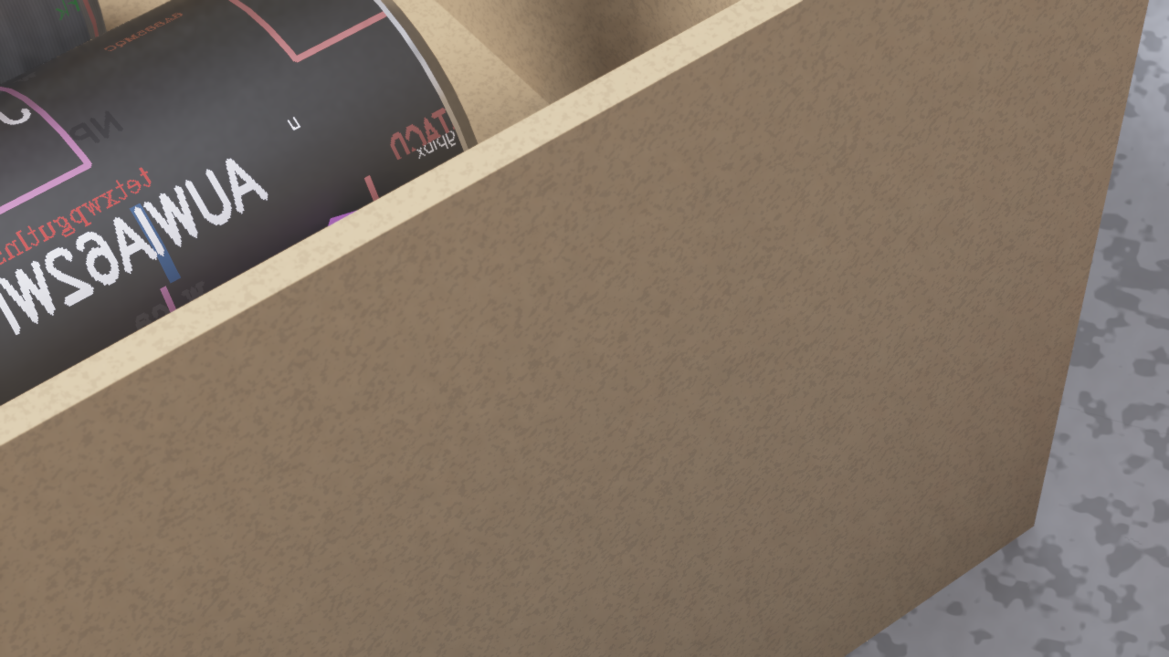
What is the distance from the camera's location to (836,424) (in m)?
0.431

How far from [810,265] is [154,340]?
0.377 feet

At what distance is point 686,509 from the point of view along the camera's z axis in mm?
417

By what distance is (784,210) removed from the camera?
38.0 centimetres

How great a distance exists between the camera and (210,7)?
487 mm

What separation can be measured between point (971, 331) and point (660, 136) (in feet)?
0.356

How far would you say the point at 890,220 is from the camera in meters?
0.402

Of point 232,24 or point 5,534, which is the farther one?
point 232,24

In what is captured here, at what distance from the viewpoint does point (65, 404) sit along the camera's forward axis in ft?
1.008

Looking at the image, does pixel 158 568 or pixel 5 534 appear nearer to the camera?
pixel 5 534

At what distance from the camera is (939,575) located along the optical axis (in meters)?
0.495

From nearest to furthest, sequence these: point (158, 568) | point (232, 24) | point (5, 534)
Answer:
point (5, 534)
point (158, 568)
point (232, 24)

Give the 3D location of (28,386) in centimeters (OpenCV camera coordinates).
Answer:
(-9.0, 0.9, 45.1)

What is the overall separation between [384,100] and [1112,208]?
16.3 centimetres

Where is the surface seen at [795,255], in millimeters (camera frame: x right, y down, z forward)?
(29, -10, 390)

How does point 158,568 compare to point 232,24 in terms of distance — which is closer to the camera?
point 158,568

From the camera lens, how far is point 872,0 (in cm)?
36.2

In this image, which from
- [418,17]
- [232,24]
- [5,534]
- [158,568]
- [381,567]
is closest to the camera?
[5,534]

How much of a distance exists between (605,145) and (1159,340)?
0.739ft

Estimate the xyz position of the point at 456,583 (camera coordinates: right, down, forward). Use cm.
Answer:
(-1.8, 3.5, 38.6)

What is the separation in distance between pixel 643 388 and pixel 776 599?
0.083m

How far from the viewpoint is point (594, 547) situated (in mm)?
406

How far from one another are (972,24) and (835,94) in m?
0.025
